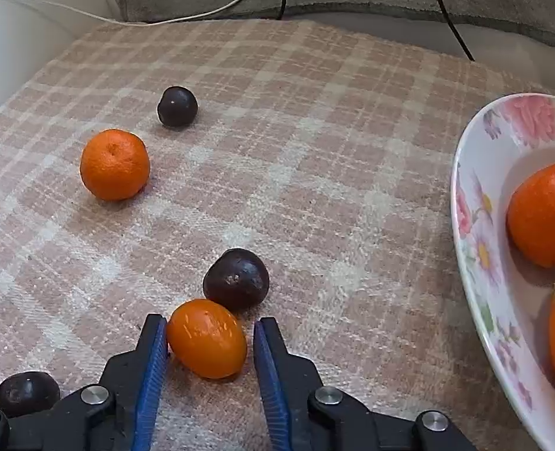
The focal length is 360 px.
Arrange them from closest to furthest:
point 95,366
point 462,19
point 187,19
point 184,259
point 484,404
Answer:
point 484,404 → point 95,366 → point 184,259 → point 462,19 → point 187,19

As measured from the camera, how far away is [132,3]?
336 mm

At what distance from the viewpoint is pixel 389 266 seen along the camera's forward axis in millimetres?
139

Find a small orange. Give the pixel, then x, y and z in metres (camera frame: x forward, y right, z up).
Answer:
[206,338], at (0.108, -0.022, -0.036)

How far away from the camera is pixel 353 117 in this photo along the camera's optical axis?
19.3 centimetres

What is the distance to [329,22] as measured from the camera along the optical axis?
274mm

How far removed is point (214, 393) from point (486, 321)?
0.299 ft

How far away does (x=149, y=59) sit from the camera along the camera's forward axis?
0.268 metres

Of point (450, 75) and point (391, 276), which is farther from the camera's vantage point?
point (450, 75)

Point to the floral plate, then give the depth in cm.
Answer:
[479,217], 11.6 cm

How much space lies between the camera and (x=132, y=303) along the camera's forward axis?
5.47 inches

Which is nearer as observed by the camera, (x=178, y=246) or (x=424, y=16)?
(x=178, y=246)

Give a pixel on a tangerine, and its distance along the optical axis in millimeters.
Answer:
[115, 165], 160 millimeters

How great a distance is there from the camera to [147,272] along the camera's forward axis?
0.487 feet

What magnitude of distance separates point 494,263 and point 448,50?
204mm

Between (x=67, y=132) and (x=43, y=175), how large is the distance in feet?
0.145

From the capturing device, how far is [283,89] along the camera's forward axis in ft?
0.702

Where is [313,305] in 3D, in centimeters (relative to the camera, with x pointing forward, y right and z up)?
(13.3, 1.4, -3.0)

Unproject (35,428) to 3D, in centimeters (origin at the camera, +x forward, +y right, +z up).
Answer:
(5.6, -5.0, -4.5)
